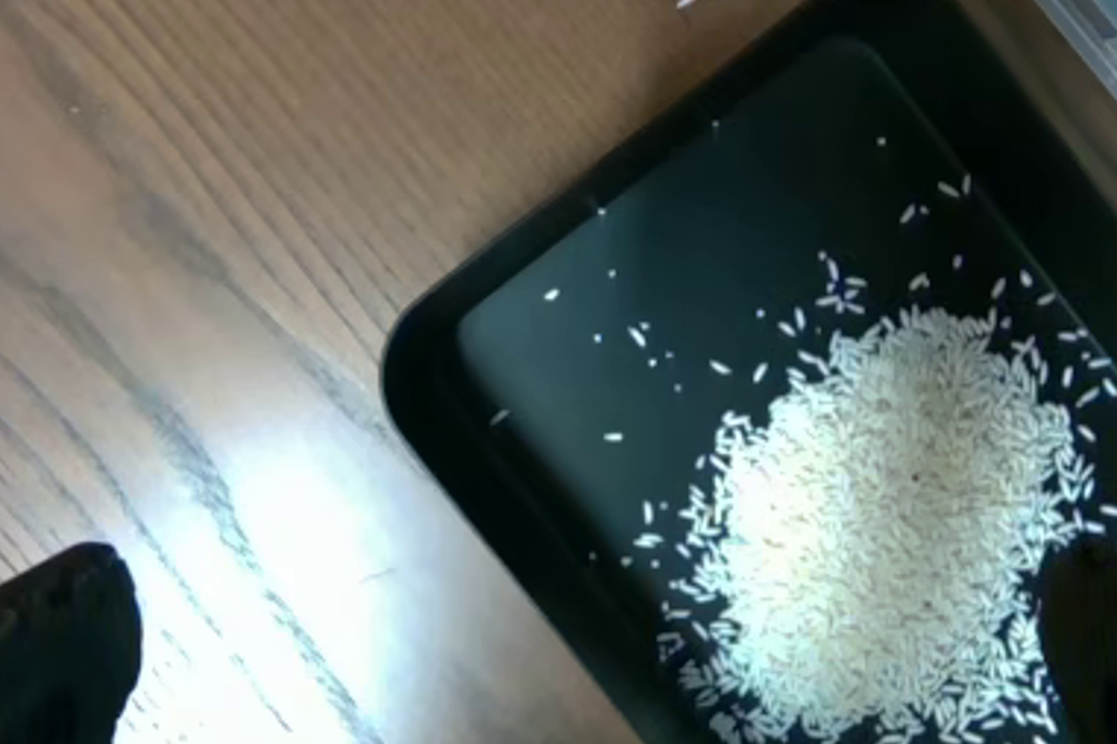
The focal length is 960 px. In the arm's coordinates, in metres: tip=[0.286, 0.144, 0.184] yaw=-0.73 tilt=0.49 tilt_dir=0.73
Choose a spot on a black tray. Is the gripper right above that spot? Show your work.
Black tray: pixel (863, 106)
Where the gripper would land: (539, 388)
Error right in the image: about 0.098 m
Error up in the image: about 0.087 m
Image right, in the arm's axes = (cos(yaw), sin(yaw)) = (cos(-0.73), sin(-0.73)) = (0.745, -0.667)
Image up, in the arm's axes = (-sin(yaw), cos(yaw)) = (0.667, 0.745)
Move = error right * image right + error up * image up = 0.098 * (0.745, -0.667) + 0.087 * (0.667, 0.745) = (0.131, -0.001) m
Target = tip + move = (0.286, 0.144) + (0.131, -0.001) = (0.417, 0.143) m
Length of the move = sqrt(0.131^2 + (-0.001)^2) = 0.131 m
Lined up (within 0.02 m)? 0.131 >= 0.02, so no
